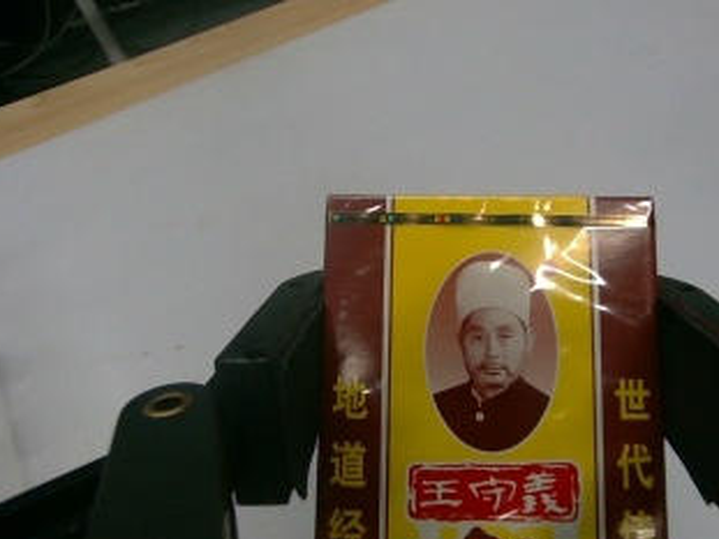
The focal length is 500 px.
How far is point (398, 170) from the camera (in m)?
0.275
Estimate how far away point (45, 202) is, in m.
0.266
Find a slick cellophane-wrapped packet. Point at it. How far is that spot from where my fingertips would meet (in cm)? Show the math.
Where the fingertips would meet: at (477, 311), depth ≈ 11.4 cm
Slick cellophane-wrapped packet: at (491, 440), depth ≈ 8.2 cm
Ahead = object depth − fingertip depth = 8.2 − 11.4 = -3.2 cm
Right of the fingertips ≈ 0.0 cm
Down from the fingertips ≈ 1.9 cm
Straight-line distance = √(ahead² + right² + down²) = √((-3.2)² + 0.0² + 1.9²) = 3.7 cm
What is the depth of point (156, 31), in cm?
147.6
